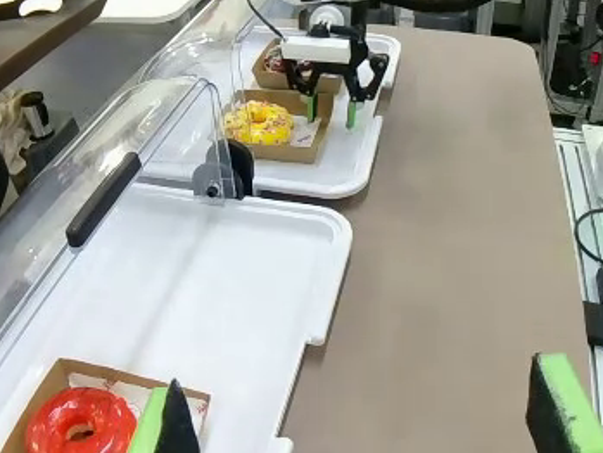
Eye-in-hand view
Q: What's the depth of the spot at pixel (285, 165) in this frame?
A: 0.758 m
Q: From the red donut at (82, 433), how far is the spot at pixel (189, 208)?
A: 0.300 m
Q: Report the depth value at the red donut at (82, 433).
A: 0.450 m
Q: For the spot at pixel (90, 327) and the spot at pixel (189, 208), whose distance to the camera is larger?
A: the spot at pixel (189, 208)
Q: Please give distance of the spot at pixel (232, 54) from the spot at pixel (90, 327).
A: 0.312 m
